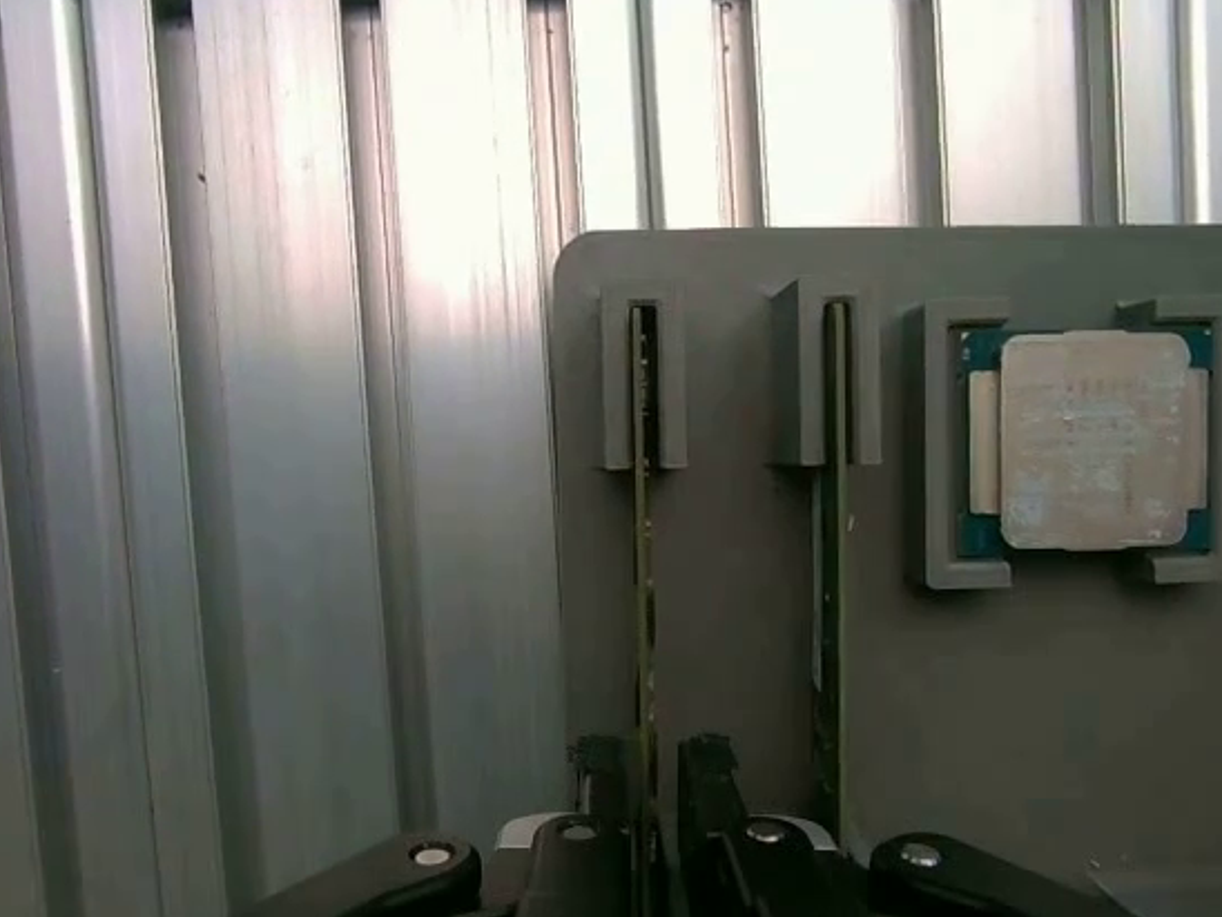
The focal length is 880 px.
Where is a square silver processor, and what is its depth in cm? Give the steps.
Location: (1102, 409)
Edge pixels: (1102, 331), (1102, 547)
Span in the image = 547 - 331 = 216 px
Physical span: about 4.3 cm
Distance from the camera = focal length * physical span / span in the image = 880 * 4.3 / 216 = 17.5 cm
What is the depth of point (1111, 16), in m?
0.191
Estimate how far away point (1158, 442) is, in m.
0.174
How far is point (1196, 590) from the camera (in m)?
0.188
